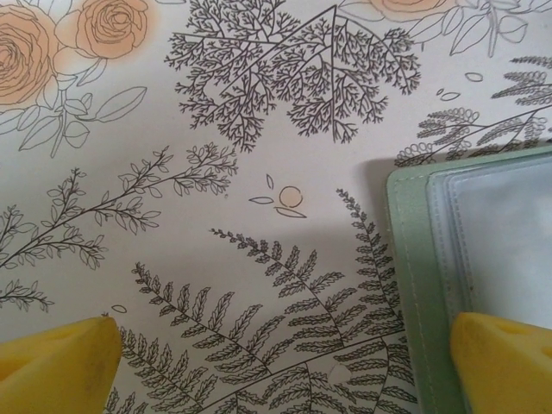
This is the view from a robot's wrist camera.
distance camera the green card holder at (483, 259)
A) 51 mm
B) 95 mm
C) 28 mm
D) 15 mm
B
Need depth of the spot at pixel (408, 226) from the camera.
A) 98 mm
B) 60 mm
A
Please give distance of the green card holder at (483, 259) from the spot at pixel (408, 226).
A) 11 mm
B) 6 mm
C) 23 mm
D) 3 mm
C
Depth to the spot at pixel (335, 252), please.
A) 57 mm
B) 108 mm
C) 205 mm
B
Give the 3D distance separating the spot at pixel (282, 127) and the spot at pixel (310, 90). (in mm) Roughly is fine.
16 mm
At what distance from the camera does the spot at pixel (63, 203) appear?
A) 224 mm
B) 60 mm
C) 116 mm
C
What's the depth of the spot at pixel (394, 44) in this frame?
A) 213 mm
B) 59 mm
C) 112 mm
C
Estimate depth: the spot at pixel (532, 291).
A) 94 mm
B) 898 mm
C) 200 mm
D) 424 mm
A
